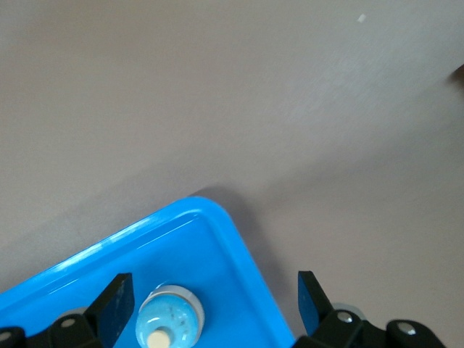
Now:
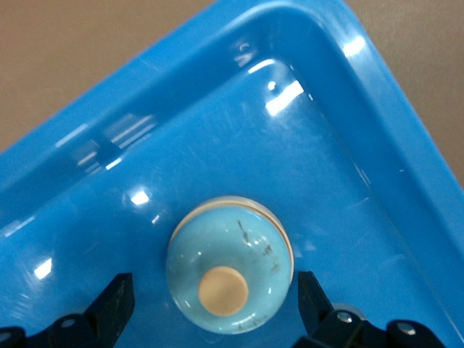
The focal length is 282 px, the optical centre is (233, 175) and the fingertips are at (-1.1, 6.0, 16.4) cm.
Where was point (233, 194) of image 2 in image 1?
[176, 284]
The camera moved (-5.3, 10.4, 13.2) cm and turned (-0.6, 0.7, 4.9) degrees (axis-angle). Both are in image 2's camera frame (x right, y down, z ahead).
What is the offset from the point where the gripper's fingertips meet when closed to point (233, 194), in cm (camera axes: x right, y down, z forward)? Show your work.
Same point in image 1: (176, 284)
Lens distortion: small
Without the rotation = (176, 284) rotated by (0.6, -0.7, -4.9) degrees = (182, 285)
Disparity in y = 285 - 194 = 91 px
Pixels from centre = 285 - 175 = 110 px
Depth = (focal length * move down - pixels from centre * move ahead) / disparity = (282 * 10.4 - 110 * 13.2) / 91 = (2932.8 - 1452) / 91 = 1480.8 / 91 = 16.3 cm
Right of the camera = (x - centre x) * depth / focal length = (233 - 233) * 16.3 / 282 = 0.0 cm
Down from the camera = (y - centre y) * depth / focal length = (194 - 175) * 16.3 / 282 = 1.1 cm
From the fingertips = (right, down, depth) - fingertips = (0.0, 1.1, 16.3) - (-1.1, 6.0, 16.4) = (1.1, -4.9, -0.1) cm
Between the fingers? no
